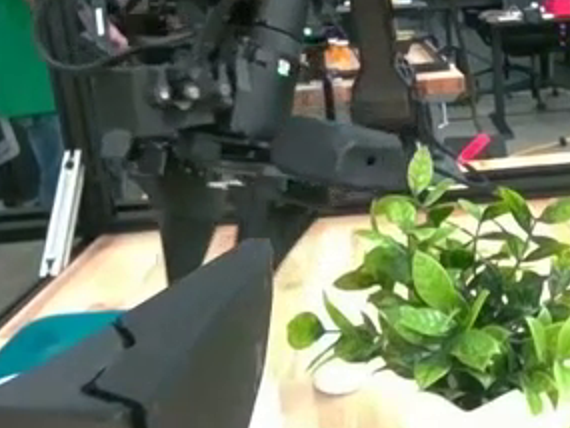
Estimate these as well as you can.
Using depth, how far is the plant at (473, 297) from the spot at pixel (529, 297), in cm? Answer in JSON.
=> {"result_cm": 3.1}
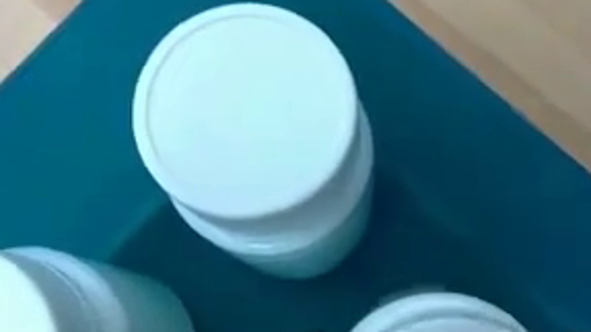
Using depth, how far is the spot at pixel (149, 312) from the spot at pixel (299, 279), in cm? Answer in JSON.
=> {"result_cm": 4.2}
